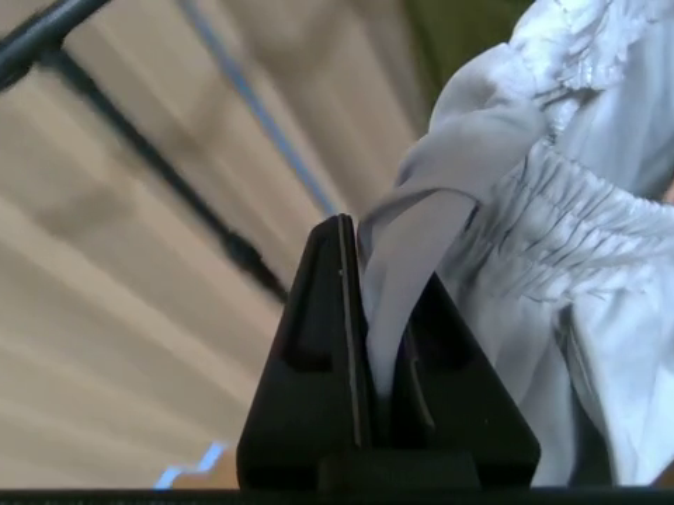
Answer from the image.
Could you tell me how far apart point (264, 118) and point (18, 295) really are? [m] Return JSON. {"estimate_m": 0.501}
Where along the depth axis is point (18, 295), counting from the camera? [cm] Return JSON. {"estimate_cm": 72.0}
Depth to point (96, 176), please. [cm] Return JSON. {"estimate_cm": 63.3}
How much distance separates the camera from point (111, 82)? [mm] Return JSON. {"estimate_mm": 573}
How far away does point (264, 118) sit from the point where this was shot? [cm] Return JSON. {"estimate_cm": 62.4}
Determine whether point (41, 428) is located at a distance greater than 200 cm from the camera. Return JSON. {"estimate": false}
